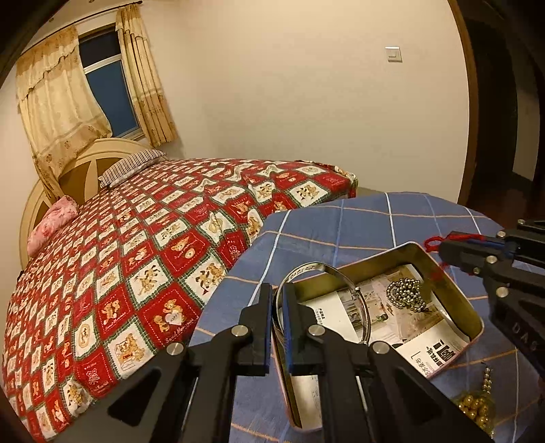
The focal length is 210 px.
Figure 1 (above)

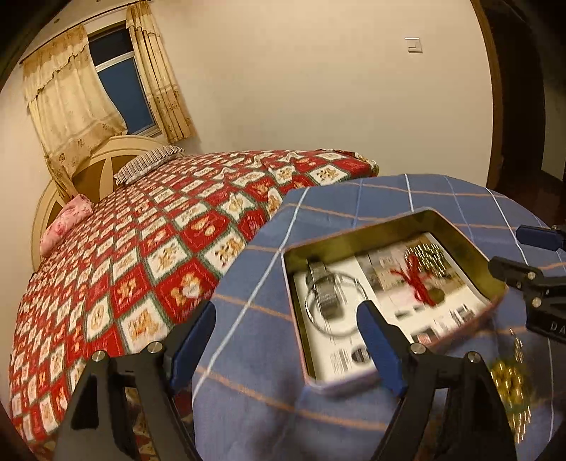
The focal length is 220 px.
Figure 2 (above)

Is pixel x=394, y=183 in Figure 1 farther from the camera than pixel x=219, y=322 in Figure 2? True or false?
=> True
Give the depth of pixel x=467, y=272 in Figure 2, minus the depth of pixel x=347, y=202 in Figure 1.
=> -7.6 inches
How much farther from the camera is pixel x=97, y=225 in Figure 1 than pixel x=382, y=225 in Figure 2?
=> 18.2 inches
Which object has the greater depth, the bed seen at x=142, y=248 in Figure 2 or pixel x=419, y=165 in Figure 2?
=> Pixel x=419, y=165 in Figure 2
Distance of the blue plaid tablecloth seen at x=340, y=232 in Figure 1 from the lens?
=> 12.8 inches
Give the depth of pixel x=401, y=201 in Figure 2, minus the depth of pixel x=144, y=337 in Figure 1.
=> 3.1 inches
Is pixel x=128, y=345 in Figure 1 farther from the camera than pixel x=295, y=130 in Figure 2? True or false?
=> False
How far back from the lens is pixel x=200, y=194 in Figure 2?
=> 23.0 inches
